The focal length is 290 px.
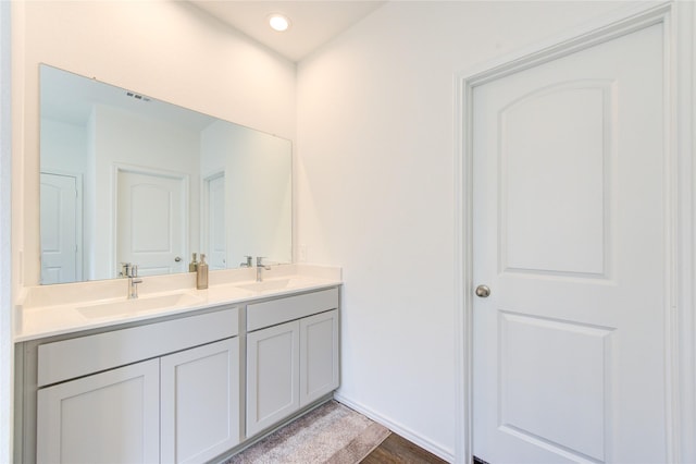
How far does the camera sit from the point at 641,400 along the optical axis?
1.16m

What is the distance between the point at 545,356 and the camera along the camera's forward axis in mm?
1378

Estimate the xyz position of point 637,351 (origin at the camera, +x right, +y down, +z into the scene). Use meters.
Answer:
(1.14, 0.47, 1.16)

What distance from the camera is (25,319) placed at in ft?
3.93

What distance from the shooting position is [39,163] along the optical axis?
4.63 feet

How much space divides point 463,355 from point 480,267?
469 mm

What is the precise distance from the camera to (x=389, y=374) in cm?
189

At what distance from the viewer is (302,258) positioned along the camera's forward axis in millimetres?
2490

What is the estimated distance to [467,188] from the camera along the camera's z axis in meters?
1.57

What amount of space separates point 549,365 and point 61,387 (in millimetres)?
2021

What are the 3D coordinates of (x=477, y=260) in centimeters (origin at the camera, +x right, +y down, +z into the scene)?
(70, 15, 158)

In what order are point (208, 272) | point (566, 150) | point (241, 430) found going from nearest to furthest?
point (566, 150), point (241, 430), point (208, 272)

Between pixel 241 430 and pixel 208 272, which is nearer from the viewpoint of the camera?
pixel 241 430

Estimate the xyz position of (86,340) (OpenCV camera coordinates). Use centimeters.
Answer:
(-102, 42, 115)

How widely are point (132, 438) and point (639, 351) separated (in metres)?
2.10

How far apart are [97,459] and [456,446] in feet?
5.33

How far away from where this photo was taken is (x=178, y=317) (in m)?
1.39

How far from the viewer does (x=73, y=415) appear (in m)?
1.12

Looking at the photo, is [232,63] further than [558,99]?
Yes

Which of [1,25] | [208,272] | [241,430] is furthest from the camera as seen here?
[208,272]

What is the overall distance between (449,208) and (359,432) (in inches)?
57.7

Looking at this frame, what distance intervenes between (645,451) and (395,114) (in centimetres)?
196
